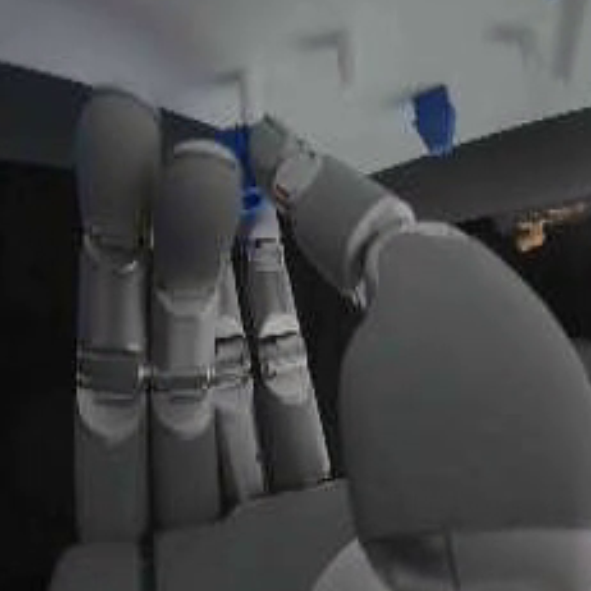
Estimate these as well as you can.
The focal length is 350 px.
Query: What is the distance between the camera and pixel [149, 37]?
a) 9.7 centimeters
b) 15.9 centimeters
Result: a)
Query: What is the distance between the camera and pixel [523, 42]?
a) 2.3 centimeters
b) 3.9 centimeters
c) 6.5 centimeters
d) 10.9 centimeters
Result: d)
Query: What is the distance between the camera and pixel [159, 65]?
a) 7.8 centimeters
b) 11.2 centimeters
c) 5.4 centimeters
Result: b)
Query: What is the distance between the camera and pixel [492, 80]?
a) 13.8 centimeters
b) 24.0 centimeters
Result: a)
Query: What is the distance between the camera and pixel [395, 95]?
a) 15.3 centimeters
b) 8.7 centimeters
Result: a)
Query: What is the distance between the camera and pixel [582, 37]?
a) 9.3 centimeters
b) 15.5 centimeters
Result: a)
